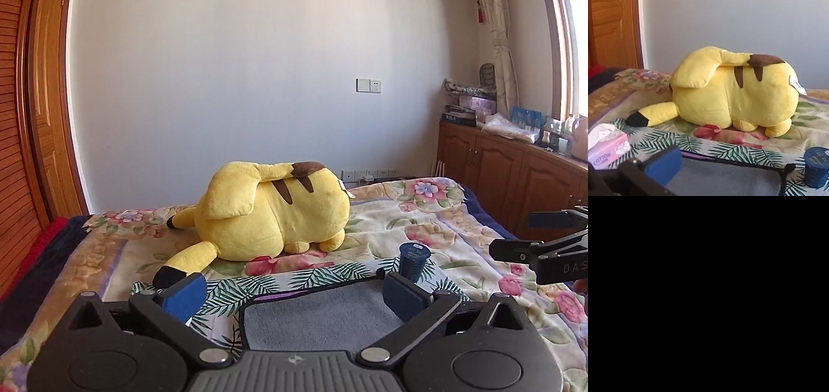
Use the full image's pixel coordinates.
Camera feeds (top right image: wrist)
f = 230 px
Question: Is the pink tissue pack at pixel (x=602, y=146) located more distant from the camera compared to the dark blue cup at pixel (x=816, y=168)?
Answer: yep

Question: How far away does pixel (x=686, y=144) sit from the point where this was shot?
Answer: The camera is 57.5 centimetres from pixel (x=686, y=144).

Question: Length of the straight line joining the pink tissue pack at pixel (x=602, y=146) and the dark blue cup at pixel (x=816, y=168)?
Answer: approx 46.1 centimetres

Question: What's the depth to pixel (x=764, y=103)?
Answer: The depth is 59.1 centimetres.

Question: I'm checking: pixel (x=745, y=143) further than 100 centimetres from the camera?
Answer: nope

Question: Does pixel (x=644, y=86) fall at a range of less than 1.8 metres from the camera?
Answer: yep

